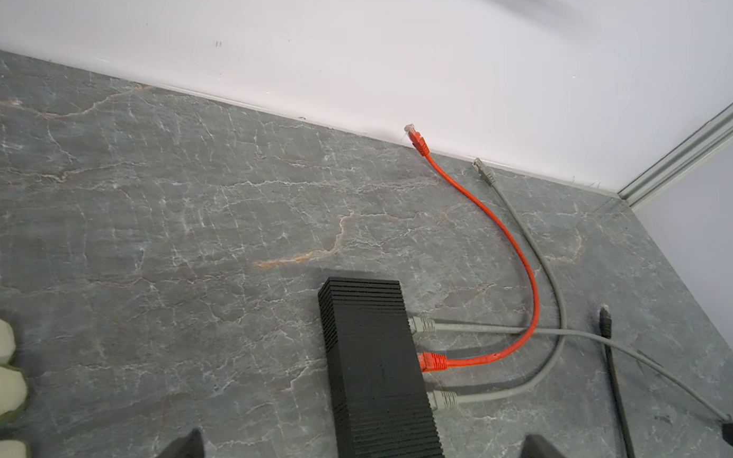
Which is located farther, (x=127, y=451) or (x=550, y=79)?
(x=550, y=79)

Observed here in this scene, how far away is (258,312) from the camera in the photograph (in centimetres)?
26.8

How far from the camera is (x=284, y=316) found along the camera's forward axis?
0.275 m

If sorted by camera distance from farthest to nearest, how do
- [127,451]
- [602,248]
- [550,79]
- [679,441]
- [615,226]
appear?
[615,226] → [602,248] → [550,79] → [679,441] → [127,451]

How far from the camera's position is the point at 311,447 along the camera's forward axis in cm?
22.8

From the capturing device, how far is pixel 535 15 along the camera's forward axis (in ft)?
1.453

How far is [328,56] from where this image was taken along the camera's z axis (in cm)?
41.4

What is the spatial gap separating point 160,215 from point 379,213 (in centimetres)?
21.0

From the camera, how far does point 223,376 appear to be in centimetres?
23.1

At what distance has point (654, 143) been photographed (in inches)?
26.33

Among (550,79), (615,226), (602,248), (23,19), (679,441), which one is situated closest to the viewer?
(23,19)

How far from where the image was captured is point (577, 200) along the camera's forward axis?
616mm

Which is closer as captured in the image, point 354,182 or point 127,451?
point 127,451

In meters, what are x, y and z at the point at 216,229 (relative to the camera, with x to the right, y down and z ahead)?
(-0.126, 0.001, 0.295)

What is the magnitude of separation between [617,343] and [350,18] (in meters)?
0.456

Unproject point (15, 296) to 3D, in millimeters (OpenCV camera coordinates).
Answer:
(-216, 39, 208)

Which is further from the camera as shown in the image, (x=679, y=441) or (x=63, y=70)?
(x=679, y=441)

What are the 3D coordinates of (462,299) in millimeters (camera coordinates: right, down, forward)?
(98, 69, 368)

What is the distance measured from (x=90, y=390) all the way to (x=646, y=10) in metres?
0.665

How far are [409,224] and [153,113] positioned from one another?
276 mm

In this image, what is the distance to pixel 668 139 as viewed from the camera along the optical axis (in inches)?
26.40

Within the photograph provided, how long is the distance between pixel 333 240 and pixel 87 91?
255 mm

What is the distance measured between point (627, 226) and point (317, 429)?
646mm
